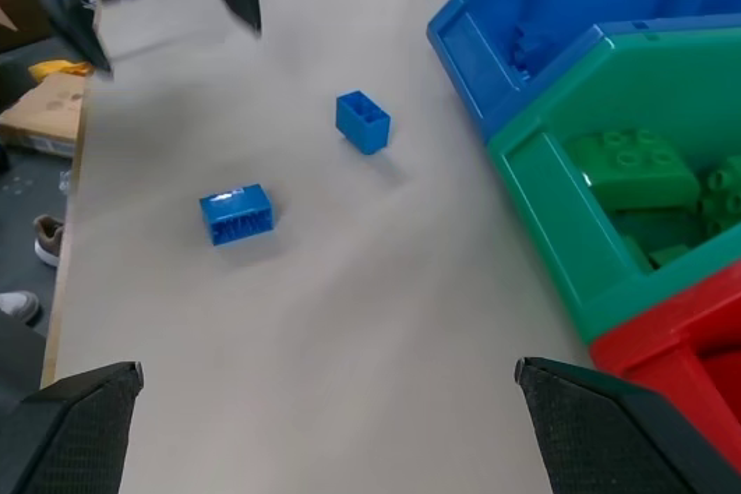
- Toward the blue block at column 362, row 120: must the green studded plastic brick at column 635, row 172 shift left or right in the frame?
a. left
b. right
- a
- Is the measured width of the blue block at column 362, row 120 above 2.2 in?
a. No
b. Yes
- a
